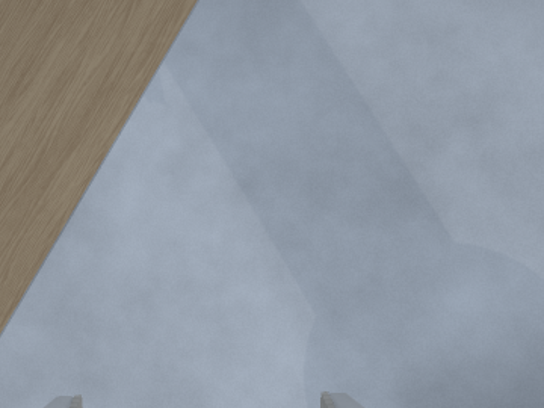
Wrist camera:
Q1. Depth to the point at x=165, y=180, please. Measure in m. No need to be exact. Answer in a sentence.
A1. The estimated depth of the point at x=165, y=180 from the camera is 0.23 meters.

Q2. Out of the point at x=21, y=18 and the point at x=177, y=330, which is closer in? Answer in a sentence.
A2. Between the point at x=177, y=330 and the point at x=21, y=18, the nearer to the camera turns out to be the point at x=177, y=330.

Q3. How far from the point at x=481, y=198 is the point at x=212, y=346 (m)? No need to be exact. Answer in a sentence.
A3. The straight-line distance between the point at x=212, y=346 and the point at x=481, y=198 is 0.14 meters.

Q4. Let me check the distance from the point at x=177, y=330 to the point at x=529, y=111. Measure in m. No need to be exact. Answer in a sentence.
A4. The distance from the point at x=177, y=330 to the point at x=529, y=111 is 0.19 meters.

